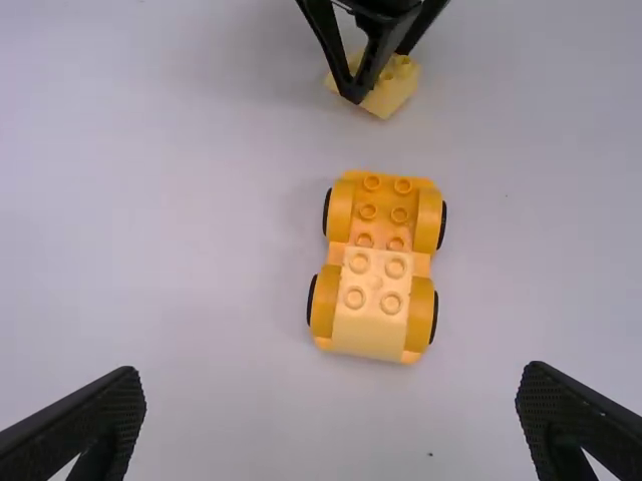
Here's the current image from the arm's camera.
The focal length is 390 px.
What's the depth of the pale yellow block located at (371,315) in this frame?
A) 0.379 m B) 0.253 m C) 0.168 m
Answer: C
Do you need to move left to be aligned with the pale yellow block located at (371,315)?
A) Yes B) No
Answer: B
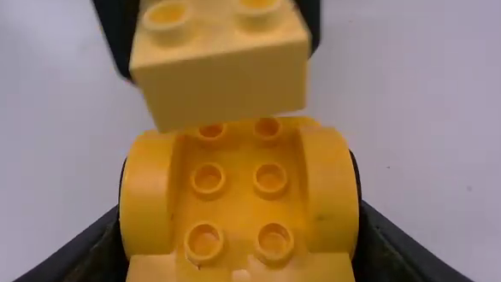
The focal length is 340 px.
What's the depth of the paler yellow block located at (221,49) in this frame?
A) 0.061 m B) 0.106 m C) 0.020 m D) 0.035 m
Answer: A
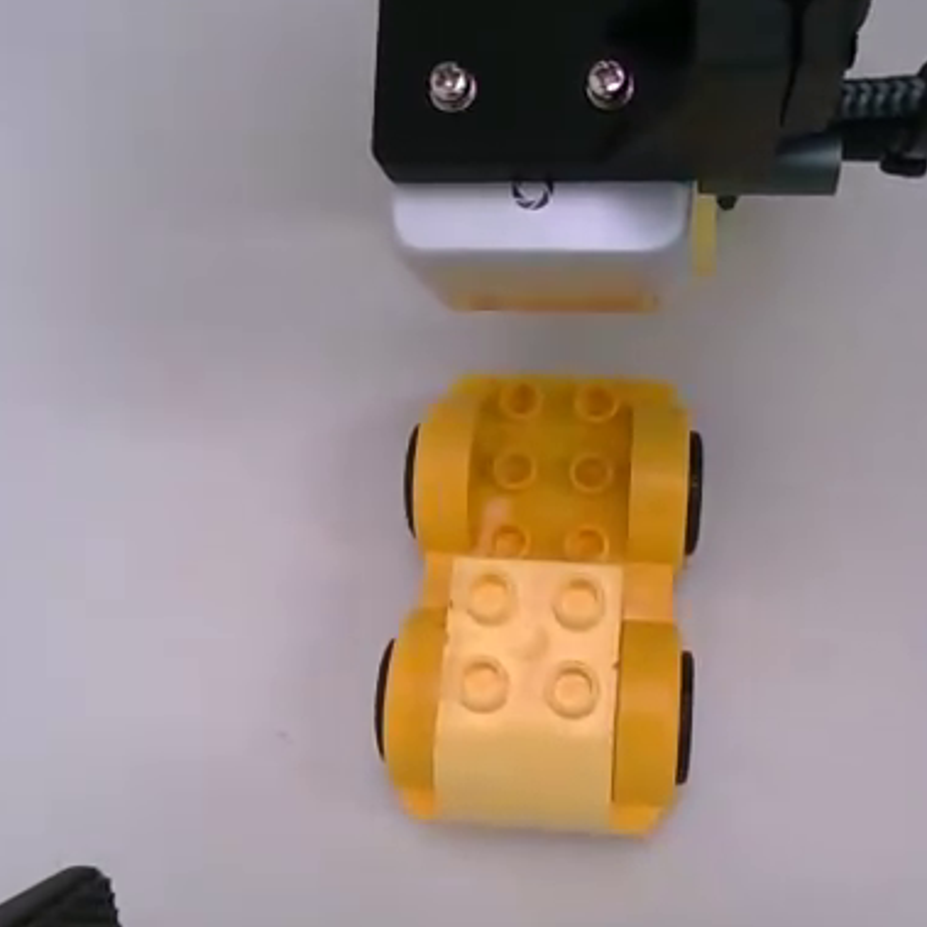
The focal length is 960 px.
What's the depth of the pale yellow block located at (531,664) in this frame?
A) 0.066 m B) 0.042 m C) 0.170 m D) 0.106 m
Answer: C
